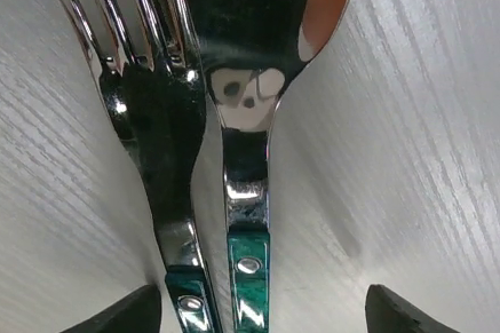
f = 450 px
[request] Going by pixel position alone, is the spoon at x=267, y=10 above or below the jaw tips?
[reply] above
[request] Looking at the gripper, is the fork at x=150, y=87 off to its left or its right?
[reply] left
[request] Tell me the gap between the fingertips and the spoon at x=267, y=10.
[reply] approximately 9.1 cm
